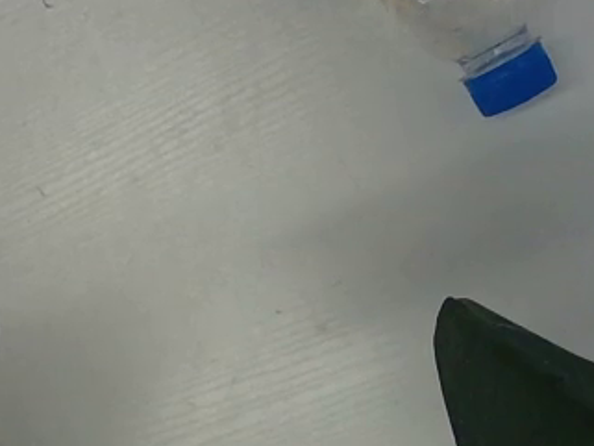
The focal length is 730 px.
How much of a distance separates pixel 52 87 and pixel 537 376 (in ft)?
0.89

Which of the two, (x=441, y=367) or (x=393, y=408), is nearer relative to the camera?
(x=441, y=367)

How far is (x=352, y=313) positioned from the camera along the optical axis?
0.32 m

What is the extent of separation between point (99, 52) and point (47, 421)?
0.17 metres

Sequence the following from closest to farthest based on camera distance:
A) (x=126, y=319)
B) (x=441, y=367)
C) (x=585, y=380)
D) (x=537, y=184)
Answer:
1. (x=585, y=380)
2. (x=441, y=367)
3. (x=537, y=184)
4. (x=126, y=319)

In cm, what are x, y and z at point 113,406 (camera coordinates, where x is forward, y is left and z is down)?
(33.5, 8.6, 8.6)

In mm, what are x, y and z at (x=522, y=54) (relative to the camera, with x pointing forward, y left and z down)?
(266, -80, -60)

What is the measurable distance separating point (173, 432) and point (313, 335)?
81mm

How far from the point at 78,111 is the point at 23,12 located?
52 millimetres

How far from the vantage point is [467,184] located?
308 millimetres

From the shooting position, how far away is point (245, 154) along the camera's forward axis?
315 millimetres

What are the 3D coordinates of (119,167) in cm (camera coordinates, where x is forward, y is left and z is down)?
(32.1, 8.0, -2.5)

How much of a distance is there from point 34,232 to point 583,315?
24.2cm

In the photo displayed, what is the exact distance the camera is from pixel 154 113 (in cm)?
31.7

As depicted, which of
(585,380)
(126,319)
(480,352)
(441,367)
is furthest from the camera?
(126,319)

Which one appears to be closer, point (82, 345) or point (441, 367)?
point (441, 367)

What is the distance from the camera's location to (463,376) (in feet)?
0.44

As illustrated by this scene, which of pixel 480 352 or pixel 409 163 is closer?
pixel 480 352

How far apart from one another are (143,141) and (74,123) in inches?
1.30

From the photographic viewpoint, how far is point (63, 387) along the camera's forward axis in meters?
0.34

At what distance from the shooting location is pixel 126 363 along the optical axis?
33.2cm

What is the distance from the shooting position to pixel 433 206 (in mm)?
311

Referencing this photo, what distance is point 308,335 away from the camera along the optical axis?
0.32 meters
